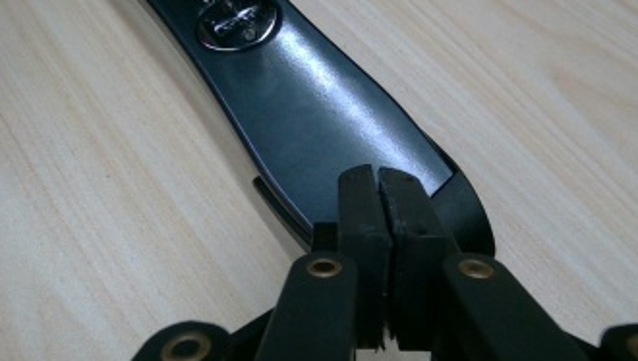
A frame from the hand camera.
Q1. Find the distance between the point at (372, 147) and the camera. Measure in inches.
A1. approximately 4.7 inches

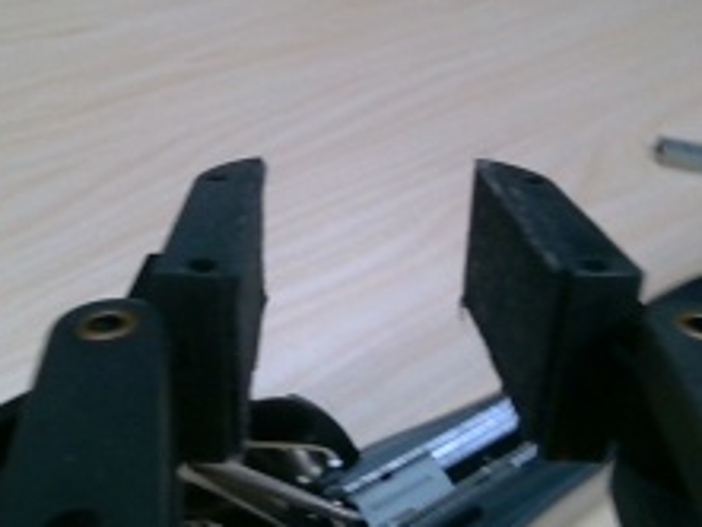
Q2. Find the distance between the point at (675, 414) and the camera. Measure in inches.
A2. approximately 2.6 inches

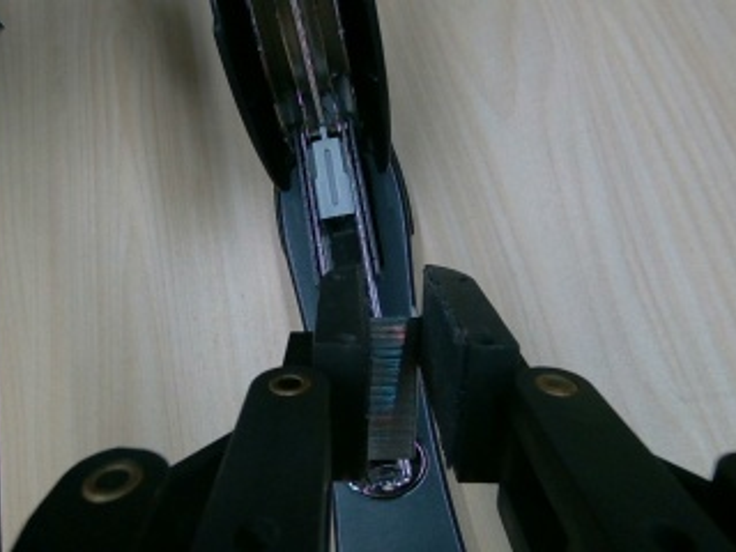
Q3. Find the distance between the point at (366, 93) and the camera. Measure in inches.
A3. approximately 6.4 inches

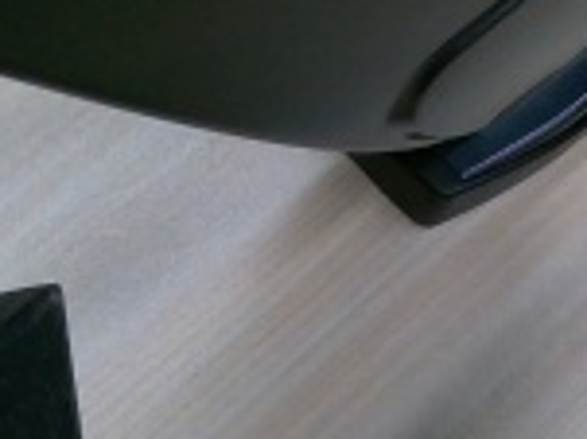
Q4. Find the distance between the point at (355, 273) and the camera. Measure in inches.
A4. approximately 7.0 inches

